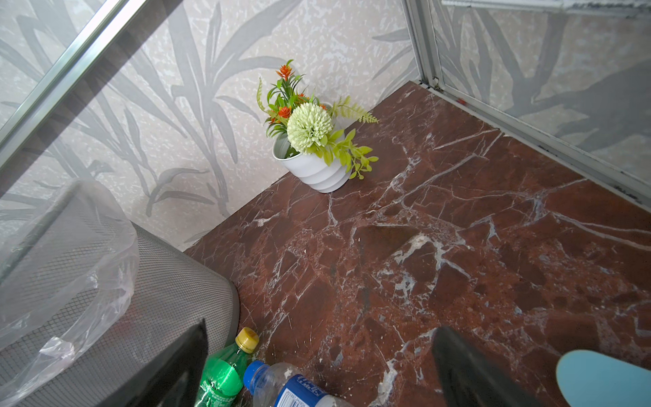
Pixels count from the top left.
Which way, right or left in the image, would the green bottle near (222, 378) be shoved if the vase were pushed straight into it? left
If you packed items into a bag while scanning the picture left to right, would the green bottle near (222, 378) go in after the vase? no
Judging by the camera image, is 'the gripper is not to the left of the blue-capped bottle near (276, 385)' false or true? true
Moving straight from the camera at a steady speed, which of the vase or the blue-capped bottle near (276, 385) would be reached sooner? the blue-capped bottle
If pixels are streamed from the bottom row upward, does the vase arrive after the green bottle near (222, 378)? yes
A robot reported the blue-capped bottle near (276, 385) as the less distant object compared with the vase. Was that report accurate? yes
